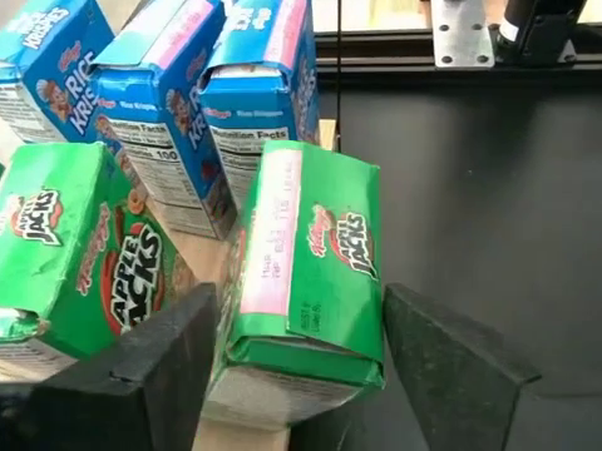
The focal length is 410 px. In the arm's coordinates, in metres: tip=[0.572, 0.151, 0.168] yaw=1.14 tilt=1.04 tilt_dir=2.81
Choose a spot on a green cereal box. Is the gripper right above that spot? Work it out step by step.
Green cereal box: pixel (69, 269)
Spot straight below the gripper: (302, 300)
Gap right in the picture ≈ -0.069 m
Gap up in the picture ≈ 0.013 m
Picture right, in the arm's axes = (cos(yaw), sin(yaw)) = (cos(1.14), sin(1.14)) = (0.418, 0.909)
Picture up, in the arm's axes = (-sin(yaw), cos(yaw)) = (-0.909, 0.418)
Move = gap right × picture right + gap up × picture up = -0.069 × (0.418, 0.909) + 0.013 × (-0.909, 0.418) = (-0.041, -0.057) m
Goal = tip + move = (0.572, 0.151) + (-0.041, -0.057) = (0.531, 0.094) m
Length of the move = √((-0.041)² + (-0.057)²) = 0.070 m
Lined up (within 0.02 m)? 0.070 ≥ 0.02, so no
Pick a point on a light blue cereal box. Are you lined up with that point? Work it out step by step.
Light blue cereal box: pixel (28, 73)
Spot straight below the gripper: (302, 300)
Gap right in the picture ≈ -0.123 m
Gap up in the picture ≈ 0.127 m
Picture right, in the arm's axes = (cos(yaw), sin(yaw)) = (cos(1.14), sin(1.14)) = (0.418, 0.909)
Picture up, in the arm's axes = (-sin(yaw), cos(yaw)) = (-0.909, 0.418)
Move = gap right × picture right + gap up × picture up = -0.123 × (0.418, 0.909) + 0.127 × (-0.909, 0.418) = (-0.167, -0.059) m
Goal = tip + move = (0.572, 0.151) + (-0.167, -0.059) = (0.405, 0.092) m
Length of the move = √((-0.167)² + (-0.059)²) = 0.177 m
Lined up (within 0.02 m)? 0.177 ≥ 0.02, so no
